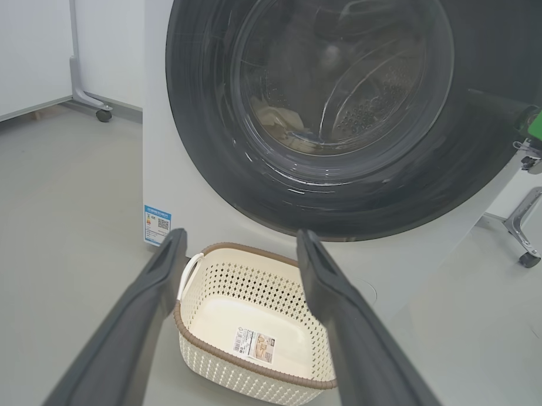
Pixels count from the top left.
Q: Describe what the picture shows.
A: A gripper's two dark fingers reach toward a cream perforated basket on a grey floor in front of a white front-loading washing machine with a dark round door.
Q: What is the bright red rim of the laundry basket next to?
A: The basket's rim is brown, not red.
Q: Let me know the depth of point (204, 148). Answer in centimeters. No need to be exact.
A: Approx. 46 centimetres.
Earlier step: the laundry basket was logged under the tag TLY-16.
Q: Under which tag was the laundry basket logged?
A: The laundry basket was logged under the tag TLY-16.
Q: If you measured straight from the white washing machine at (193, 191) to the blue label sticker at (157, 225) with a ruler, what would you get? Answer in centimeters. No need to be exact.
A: Approx. 14 centimetres.
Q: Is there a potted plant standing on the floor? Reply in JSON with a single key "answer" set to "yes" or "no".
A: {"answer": "no"}
